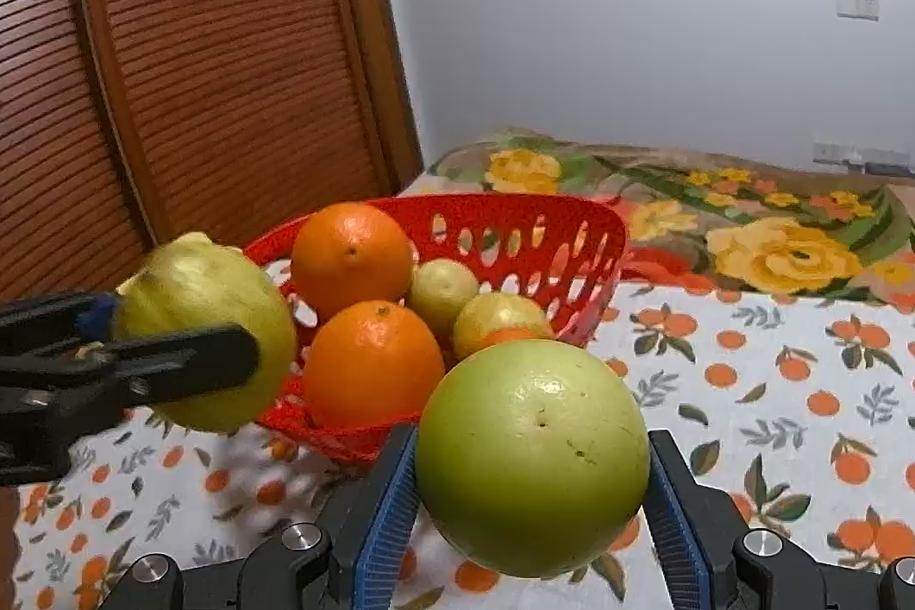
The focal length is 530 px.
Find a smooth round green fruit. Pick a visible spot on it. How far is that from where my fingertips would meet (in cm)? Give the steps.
Where the fingertips would meet: pixel (534, 445), depth ≈ 12.9 cm
Smooth round green fruit: pixel (536, 455), depth ≈ 8.7 cm
Forward = object depth - fingertip depth = 8.7 - 12.9 = -4.2 cm
Right of the fingertips ≈ 0.0 cm
Down from the fingertips ≈ -1.0 cm
Straight-line distance = √(forward² + right² + down²) = √((-4.2)² + 0.0² + (-1.0)²) = 4.3 cm
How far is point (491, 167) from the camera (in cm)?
136.4
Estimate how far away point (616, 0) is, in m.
1.827
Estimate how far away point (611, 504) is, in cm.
9.0
